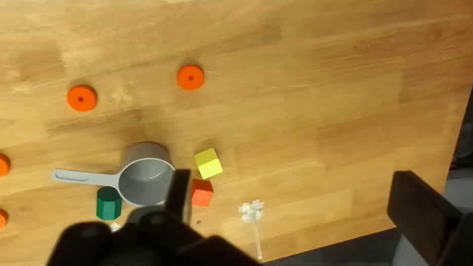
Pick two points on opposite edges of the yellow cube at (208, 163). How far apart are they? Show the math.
Real size ≈ 4.0 cm
Opposite edges: (203, 151), (213, 175)
Size in pixels = √((213 - 203)² + (175 - 151)²) = 26 px
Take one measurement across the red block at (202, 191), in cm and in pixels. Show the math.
Real size ≈ 4.2 cm
Opposite edges: (202, 180), (202, 206)
Size in pixels = 206 - 180 = 26 px
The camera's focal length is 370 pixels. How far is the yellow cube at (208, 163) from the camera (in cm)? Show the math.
Depth = focal length × real size / size in pixels = 370 × 4.0 / 26 = 56.9 cm
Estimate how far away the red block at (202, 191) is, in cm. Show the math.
Depth = focal length × real size / size in pixels = 370 × 4.2 / 26 = 59.8 cm
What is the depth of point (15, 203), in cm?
56.0
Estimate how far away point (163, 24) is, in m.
0.482
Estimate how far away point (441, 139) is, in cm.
70.8
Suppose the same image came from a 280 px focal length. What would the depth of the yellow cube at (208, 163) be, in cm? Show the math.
Depth = focal length × real size / size in pixels = 280 × 4.0 / 26 = 43.1 cm
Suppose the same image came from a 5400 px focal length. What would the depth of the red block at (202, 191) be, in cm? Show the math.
Depth = focal length × real size / size in pixels = 5400 × 4.2 / 26 = 872.3 cm
